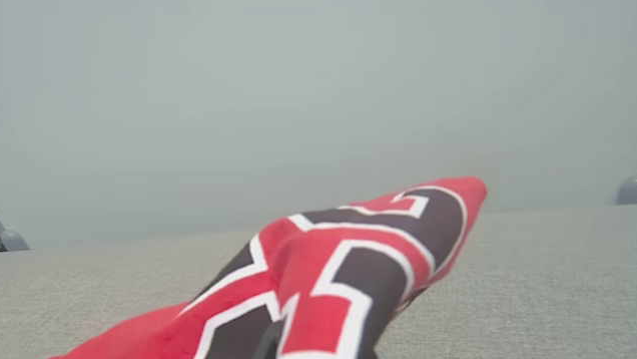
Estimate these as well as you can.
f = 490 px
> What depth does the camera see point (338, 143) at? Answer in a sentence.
It's roughly 63.4 cm from the lens.
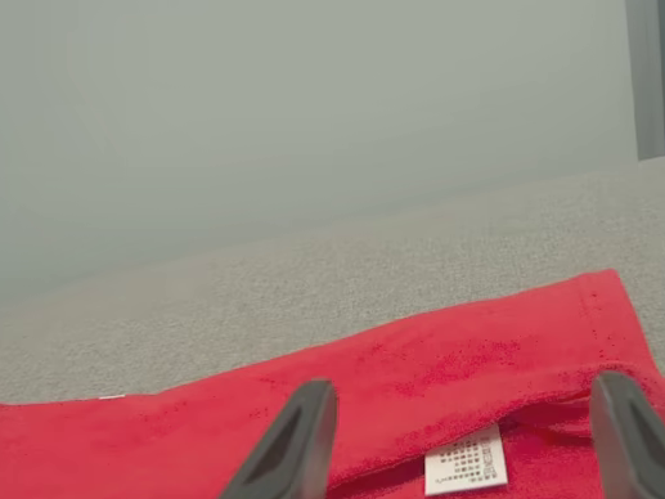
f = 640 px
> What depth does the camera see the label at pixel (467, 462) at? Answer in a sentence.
It's roughly 18.6 cm from the lens.
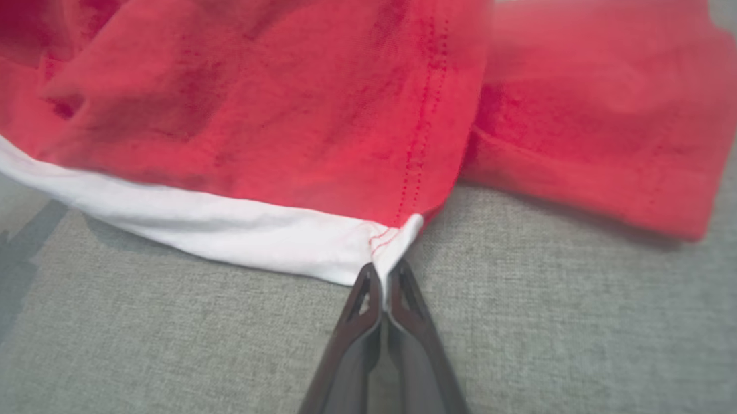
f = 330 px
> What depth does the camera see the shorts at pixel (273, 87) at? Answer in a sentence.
It's roughly 11.5 cm from the lens.
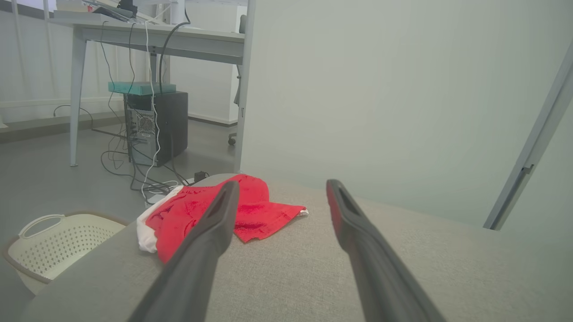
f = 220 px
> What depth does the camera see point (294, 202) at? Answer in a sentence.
It's roughly 46.2 cm from the lens.
